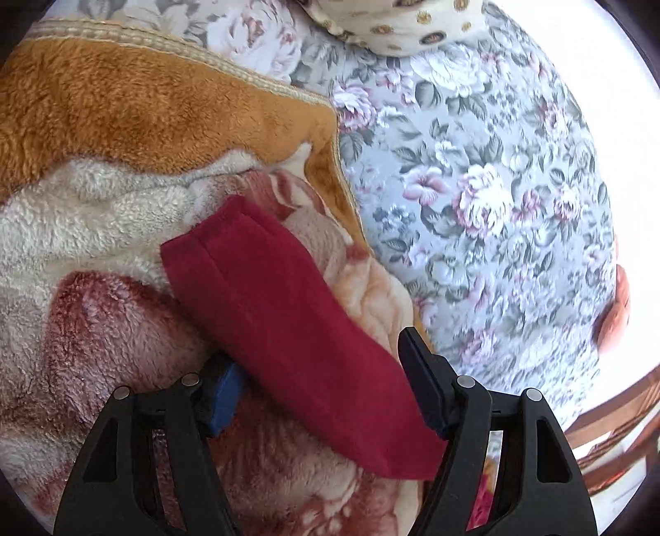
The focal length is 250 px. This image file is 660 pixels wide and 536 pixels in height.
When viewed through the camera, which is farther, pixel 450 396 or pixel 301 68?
pixel 301 68

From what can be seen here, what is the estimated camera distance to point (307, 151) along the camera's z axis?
0.26 metres

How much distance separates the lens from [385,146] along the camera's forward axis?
319mm

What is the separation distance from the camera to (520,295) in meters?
0.39

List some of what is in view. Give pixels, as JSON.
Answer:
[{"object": "sleeve", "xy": [285, 313]}]

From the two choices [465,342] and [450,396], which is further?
[465,342]

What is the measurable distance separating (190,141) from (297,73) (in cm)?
14.1

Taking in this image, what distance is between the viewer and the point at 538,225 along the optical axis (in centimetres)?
34.5

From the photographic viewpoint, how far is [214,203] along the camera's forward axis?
5.12 inches

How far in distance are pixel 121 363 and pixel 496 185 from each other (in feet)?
1.56

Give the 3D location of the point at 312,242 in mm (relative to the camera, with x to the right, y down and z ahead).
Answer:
(-11, -21, 193)

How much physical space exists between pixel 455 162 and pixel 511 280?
237mm

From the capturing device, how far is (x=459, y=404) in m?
0.07

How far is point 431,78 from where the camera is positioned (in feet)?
0.92

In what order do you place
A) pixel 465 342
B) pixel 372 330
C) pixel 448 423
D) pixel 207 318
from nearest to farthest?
pixel 448 423 < pixel 207 318 < pixel 372 330 < pixel 465 342

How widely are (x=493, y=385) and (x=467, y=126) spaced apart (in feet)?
1.72

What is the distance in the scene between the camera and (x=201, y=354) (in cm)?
9.2

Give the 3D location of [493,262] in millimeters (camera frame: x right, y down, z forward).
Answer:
(285, -13, 368)
